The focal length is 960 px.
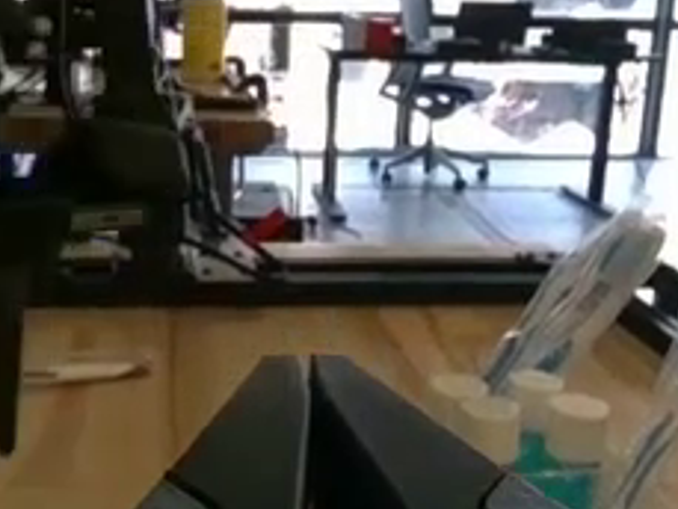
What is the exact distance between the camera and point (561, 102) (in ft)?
14.611

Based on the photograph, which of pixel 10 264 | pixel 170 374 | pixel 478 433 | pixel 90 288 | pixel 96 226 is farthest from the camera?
pixel 90 288

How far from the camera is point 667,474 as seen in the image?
1.793 feet

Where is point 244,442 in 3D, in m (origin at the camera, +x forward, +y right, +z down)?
(0.081, -0.008, 0.016)

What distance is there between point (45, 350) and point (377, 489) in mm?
608

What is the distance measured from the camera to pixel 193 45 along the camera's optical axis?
226.5 cm

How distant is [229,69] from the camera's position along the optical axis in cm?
221.7

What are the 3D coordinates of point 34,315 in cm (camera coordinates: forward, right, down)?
(71.9, -23.4, 4.6)

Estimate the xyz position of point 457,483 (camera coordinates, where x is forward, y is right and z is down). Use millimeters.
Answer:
(76, 9, 18)

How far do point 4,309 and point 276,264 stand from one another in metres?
0.502

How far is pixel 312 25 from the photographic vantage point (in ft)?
14.391

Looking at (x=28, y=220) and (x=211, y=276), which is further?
(x=211, y=276)

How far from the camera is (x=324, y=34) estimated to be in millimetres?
4399

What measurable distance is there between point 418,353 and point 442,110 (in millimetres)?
3817

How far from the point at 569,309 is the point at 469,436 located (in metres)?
0.079

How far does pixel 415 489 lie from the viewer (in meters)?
0.075

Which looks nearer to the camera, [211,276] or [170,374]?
[170,374]

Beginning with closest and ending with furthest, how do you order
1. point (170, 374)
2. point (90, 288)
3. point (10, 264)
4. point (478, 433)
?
point (10, 264), point (478, 433), point (170, 374), point (90, 288)

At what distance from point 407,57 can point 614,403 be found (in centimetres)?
371.2

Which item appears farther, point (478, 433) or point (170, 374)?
point (170, 374)

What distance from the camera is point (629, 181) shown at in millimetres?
4578

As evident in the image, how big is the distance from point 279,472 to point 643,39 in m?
4.809

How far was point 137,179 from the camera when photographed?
32.9 cm
